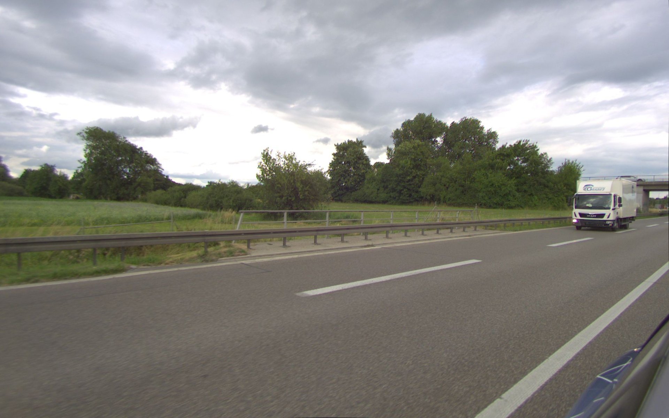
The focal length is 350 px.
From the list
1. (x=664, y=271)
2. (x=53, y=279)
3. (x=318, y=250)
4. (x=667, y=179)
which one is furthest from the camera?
(x=667, y=179)

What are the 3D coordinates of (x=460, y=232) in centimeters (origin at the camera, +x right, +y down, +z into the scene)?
(680, 139, 1808)

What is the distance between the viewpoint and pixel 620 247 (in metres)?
12.8

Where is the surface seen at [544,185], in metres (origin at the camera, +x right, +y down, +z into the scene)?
(43.66, -3.74, 70.50)

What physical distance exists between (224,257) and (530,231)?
18029mm

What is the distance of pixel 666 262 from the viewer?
9262 millimetres

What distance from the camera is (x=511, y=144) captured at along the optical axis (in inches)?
3020

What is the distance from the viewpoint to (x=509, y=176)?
71.1 m

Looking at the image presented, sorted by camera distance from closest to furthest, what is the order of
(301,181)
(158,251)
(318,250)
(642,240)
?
(318,250), (158,251), (642,240), (301,181)

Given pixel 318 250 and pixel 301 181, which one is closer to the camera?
pixel 318 250

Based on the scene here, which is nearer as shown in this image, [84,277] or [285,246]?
[84,277]

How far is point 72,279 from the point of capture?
6.95 meters

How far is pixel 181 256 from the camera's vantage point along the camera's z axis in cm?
1022

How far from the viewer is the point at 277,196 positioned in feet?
132

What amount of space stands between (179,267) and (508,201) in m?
72.5

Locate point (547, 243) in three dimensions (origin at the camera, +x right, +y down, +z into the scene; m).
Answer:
(8.68, 1.49, 13.77)

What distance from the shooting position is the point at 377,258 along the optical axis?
9.65 m

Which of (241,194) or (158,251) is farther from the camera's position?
(241,194)

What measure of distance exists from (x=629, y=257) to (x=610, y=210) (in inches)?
590

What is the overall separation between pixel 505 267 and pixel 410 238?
644 centimetres

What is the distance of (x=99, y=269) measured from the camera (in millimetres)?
7462

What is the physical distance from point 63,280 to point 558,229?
25097 mm

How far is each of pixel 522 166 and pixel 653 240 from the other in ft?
209
